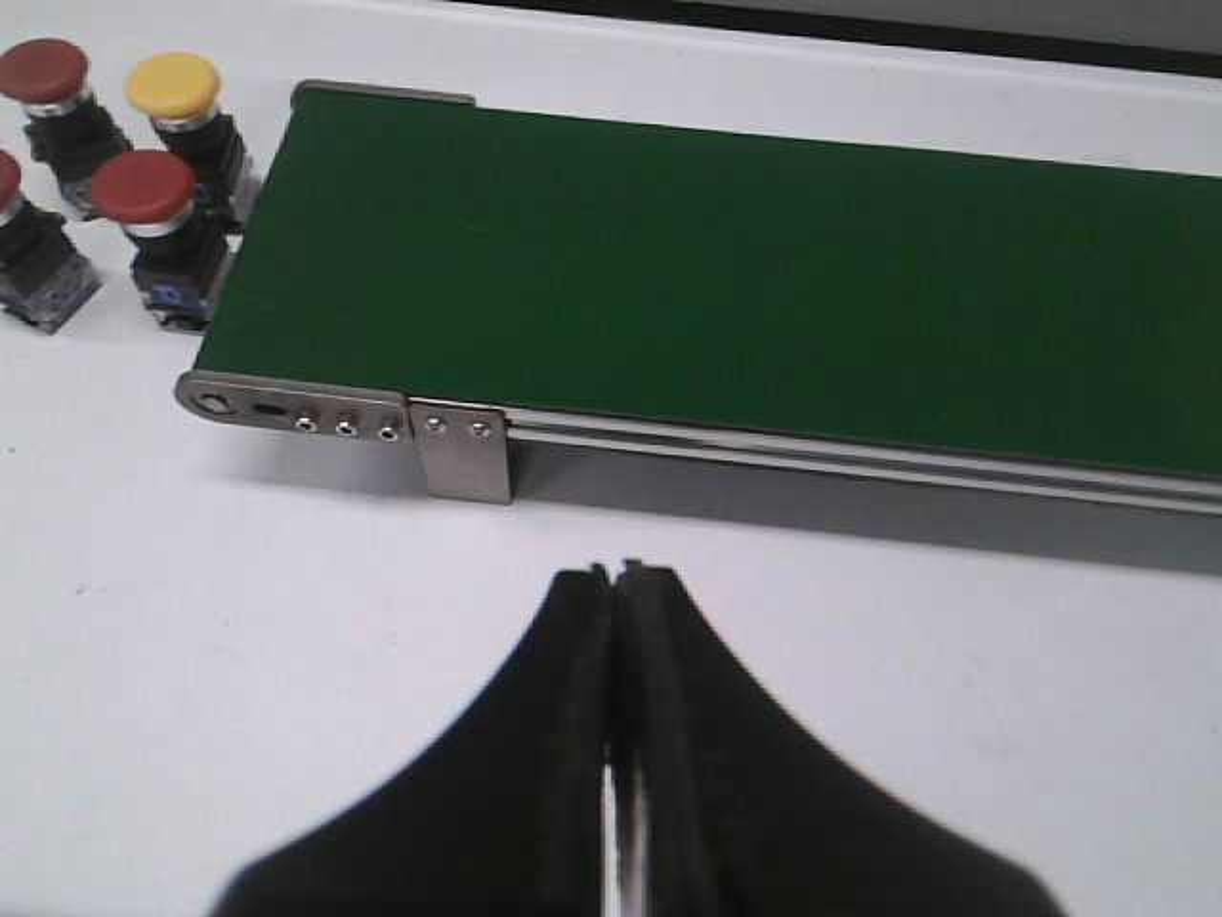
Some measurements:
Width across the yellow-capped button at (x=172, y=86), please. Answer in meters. My estimate is 0.037 m.
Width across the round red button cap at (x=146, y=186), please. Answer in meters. My estimate is 0.037 m.
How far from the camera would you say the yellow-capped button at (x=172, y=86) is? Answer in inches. Around 15.4 in.
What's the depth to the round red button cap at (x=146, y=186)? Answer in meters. Around 0.362 m.
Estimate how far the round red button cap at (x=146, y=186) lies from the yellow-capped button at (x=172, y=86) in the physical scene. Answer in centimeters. The distance is about 5.6 cm.
